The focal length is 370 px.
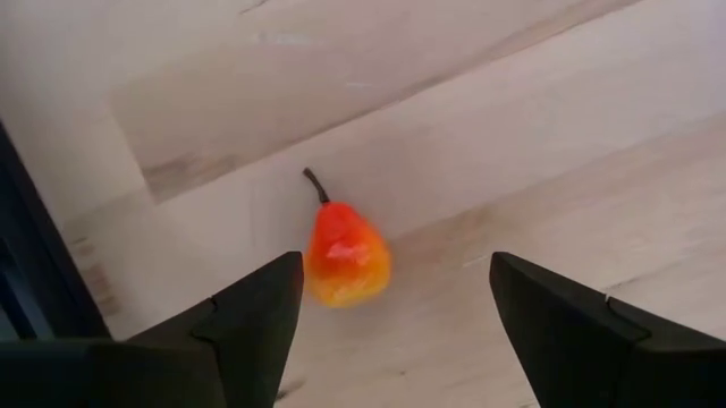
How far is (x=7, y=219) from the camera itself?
0.436 feet

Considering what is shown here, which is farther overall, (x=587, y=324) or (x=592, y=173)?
(x=592, y=173)

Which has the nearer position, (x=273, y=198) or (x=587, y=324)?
(x=587, y=324)

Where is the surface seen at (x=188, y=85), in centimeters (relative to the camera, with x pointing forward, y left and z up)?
(13.8, 6.7, 4.6)

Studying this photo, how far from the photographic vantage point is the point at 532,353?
0.085 metres

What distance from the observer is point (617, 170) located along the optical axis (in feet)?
0.444

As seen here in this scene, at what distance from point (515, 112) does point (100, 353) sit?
13.6 cm

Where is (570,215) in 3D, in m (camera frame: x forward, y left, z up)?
(0.139, -0.078, -0.003)

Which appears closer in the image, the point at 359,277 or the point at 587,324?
the point at 587,324

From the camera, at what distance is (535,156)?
136 mm

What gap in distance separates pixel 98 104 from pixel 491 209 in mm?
156

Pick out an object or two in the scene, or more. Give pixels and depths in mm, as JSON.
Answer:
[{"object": "small orange-red pear-shaped fruit", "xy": [345, 255], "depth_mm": 118}]

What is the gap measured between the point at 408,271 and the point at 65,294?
0.135m

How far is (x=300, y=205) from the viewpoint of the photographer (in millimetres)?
143

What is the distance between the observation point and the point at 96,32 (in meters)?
0.136

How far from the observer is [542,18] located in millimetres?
128

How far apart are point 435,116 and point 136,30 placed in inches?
4.53

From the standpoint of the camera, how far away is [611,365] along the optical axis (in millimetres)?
62
